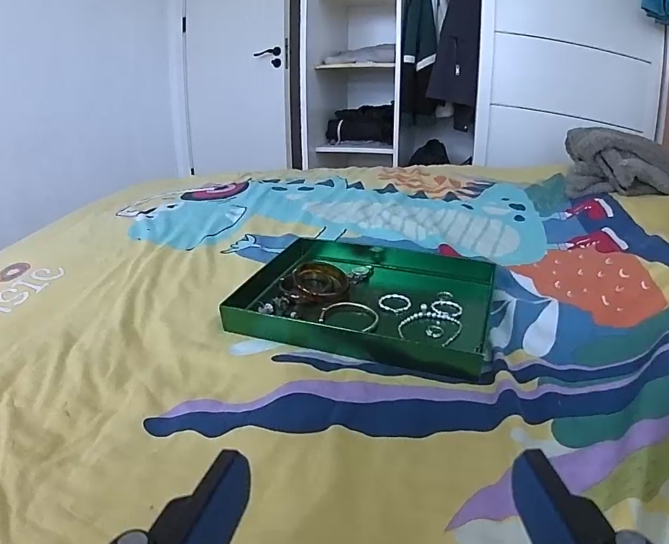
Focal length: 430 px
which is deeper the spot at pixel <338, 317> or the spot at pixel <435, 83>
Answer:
When the spot at pixel <338, 317> and the spot at pixel <435, 83> are compared by camera distance, the farther is the spot at pixel <435, 83>.
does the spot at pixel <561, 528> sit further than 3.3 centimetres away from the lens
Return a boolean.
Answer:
true
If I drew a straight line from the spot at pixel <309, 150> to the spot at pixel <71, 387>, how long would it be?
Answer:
Between the spot at pixel <309, 150> and the spot at pixel <71, 387>, the distance is 155 centimetres.
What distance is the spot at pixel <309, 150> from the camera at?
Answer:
Judging by eye, the spot at pixel <309, 150> is 181 centimetres from the camera.
